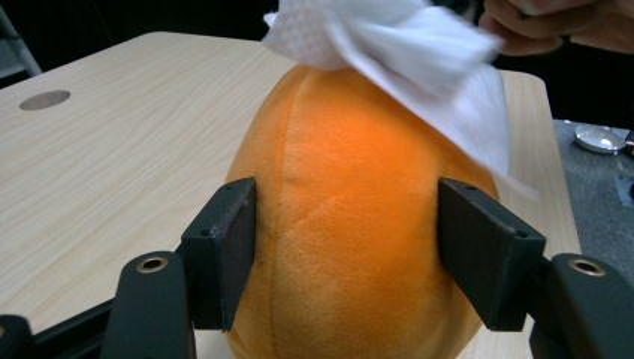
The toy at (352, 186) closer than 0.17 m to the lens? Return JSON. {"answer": true}
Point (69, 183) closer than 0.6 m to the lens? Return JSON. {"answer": true}
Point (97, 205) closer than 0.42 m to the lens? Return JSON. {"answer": true}
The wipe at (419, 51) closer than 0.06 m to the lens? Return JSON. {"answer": false}
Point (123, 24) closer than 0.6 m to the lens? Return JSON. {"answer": false}
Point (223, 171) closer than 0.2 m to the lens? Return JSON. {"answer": false}
